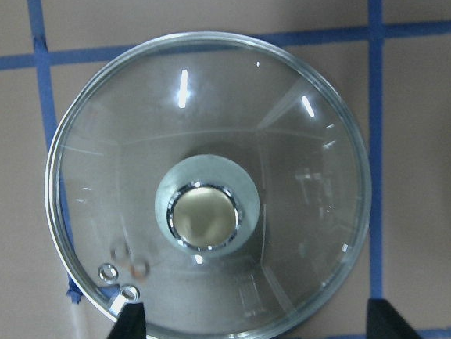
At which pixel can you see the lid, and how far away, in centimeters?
[301, 147], 27.7 cm
